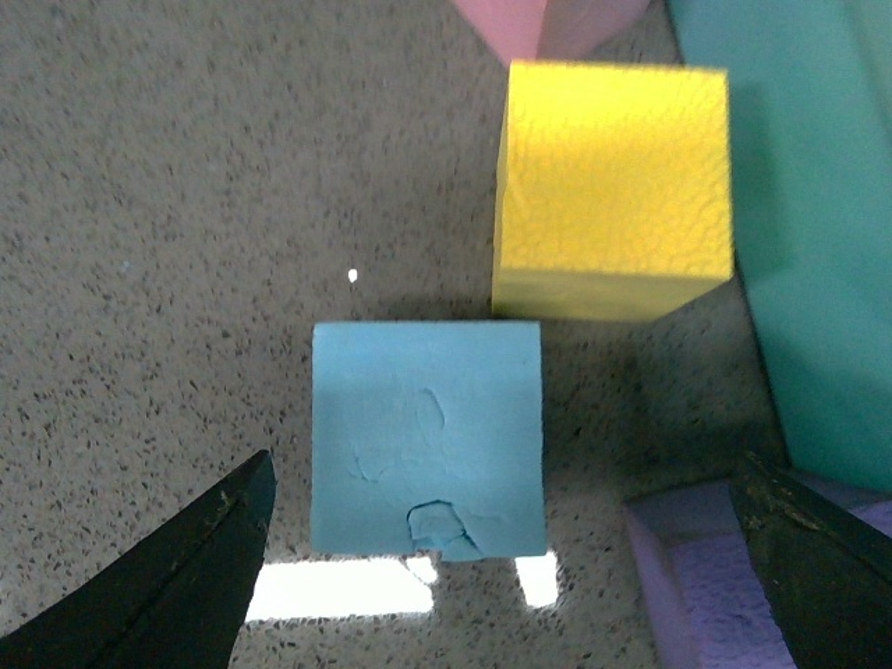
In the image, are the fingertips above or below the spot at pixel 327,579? Above.
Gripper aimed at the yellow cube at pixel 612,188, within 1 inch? No
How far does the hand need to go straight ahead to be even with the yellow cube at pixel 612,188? 60 millimeters forward.
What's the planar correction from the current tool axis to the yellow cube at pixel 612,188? 32 millimeters right, 34 millimeters up.
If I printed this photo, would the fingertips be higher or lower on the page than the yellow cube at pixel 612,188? Lower.
